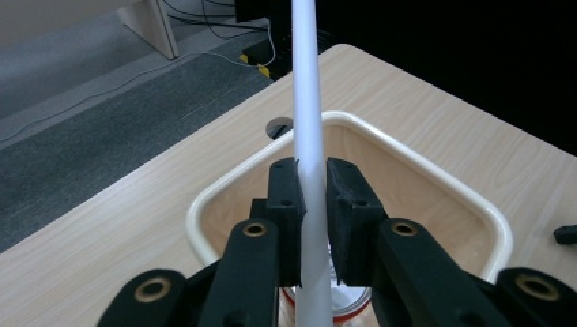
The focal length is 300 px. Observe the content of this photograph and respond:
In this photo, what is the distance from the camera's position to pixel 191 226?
0.17 meters

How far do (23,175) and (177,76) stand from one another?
76.5 centimetres

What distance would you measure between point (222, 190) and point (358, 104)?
0.33m

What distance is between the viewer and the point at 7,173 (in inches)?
44.80

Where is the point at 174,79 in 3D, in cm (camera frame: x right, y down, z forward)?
(-57.6, -42.6, 149.2)

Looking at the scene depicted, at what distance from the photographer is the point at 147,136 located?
49.73 inches

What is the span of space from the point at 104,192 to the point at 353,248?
0.37 meters

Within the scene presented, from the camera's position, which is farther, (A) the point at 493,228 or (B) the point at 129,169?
(B) the point at 129,169

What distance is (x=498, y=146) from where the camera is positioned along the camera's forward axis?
0.41 metres

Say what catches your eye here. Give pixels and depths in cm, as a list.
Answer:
- stick (309, 123): 10.8 cm
- bin (437, 179): 20.5 cm

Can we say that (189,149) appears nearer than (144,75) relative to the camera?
Yes

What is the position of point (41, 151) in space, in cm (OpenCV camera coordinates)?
(-101.7, -4.9, 120.5)

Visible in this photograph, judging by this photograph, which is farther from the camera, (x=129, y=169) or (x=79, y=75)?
(x=79, y=75)

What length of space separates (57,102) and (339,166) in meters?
1.72

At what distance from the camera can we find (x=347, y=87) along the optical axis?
0.48m

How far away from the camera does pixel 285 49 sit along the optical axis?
152.6 cm

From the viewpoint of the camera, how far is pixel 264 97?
468 mm

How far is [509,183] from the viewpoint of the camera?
0.38 m
